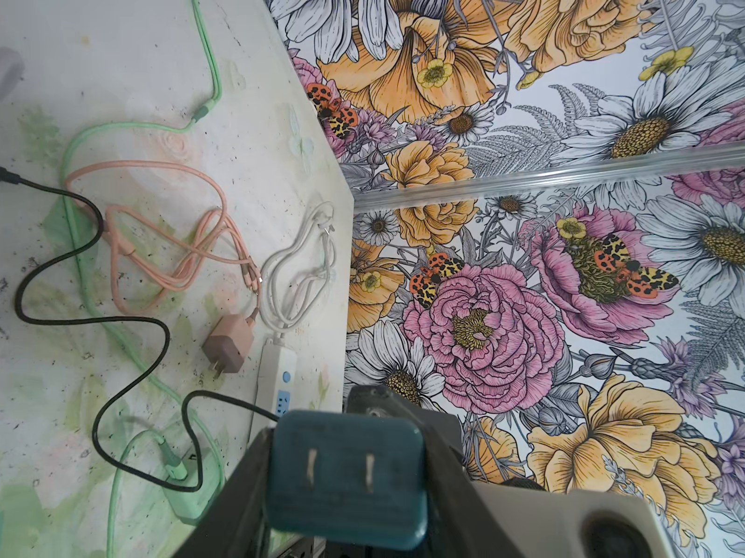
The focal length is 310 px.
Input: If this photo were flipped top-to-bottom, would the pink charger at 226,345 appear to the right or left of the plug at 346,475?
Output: Left.
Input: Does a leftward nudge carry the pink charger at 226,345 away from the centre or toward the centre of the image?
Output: Away from the centre.
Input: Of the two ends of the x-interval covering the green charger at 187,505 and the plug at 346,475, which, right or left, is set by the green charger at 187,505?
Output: Left.
